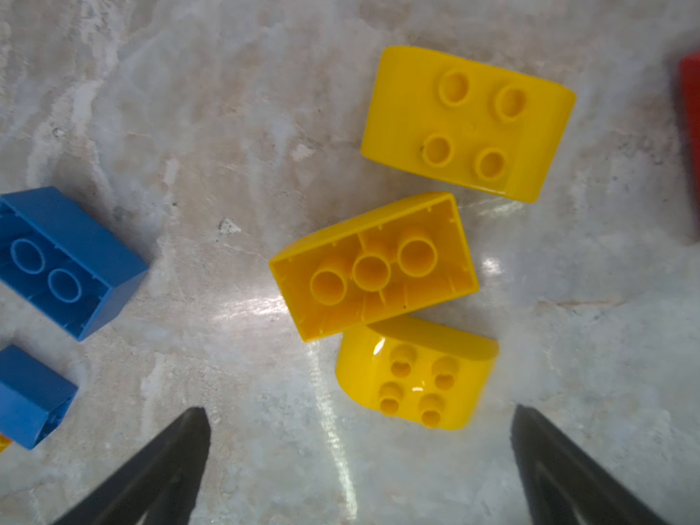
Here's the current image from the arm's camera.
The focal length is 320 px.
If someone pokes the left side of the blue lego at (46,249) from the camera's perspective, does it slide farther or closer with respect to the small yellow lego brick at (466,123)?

closer

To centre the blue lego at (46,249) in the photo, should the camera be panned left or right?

left

